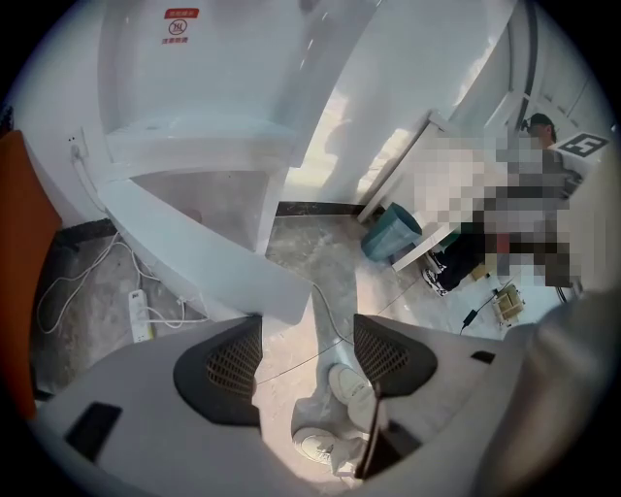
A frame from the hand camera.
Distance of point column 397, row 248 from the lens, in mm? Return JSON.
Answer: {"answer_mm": 687}
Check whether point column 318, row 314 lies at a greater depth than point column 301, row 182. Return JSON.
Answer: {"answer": false}
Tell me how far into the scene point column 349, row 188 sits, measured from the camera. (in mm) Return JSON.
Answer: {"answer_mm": 772}
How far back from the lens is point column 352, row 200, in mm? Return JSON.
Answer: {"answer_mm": 880}
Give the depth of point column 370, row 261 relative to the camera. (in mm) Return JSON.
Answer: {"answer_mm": 785}
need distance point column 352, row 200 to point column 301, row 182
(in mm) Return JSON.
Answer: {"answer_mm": 413}
